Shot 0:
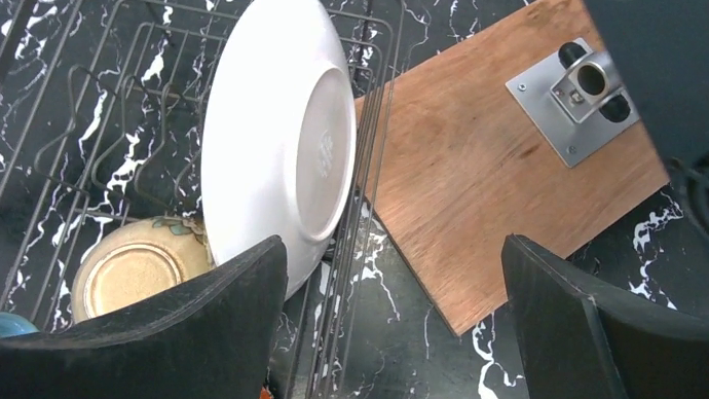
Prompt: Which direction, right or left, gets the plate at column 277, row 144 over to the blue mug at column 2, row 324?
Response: left

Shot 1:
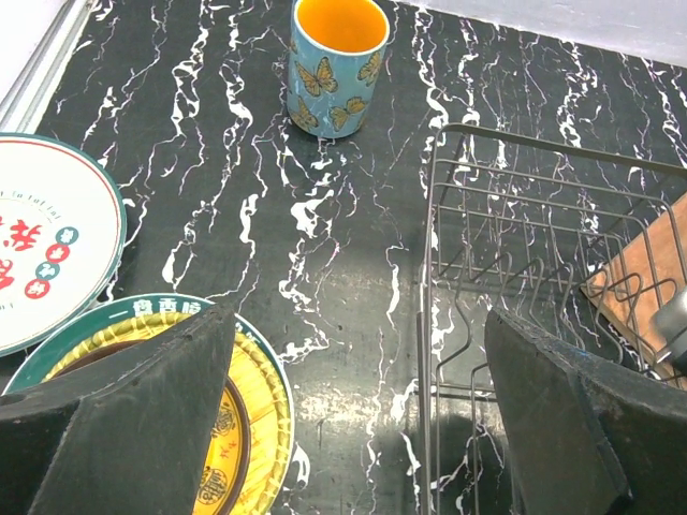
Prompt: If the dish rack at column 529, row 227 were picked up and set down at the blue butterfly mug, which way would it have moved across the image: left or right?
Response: left

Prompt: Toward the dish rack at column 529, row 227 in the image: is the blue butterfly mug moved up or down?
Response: down

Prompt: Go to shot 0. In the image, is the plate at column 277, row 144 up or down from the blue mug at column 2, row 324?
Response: up

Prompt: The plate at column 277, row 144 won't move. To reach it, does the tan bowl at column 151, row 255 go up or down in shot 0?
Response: up

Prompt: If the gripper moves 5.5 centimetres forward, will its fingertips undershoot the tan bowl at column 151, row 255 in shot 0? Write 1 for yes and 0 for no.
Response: 1

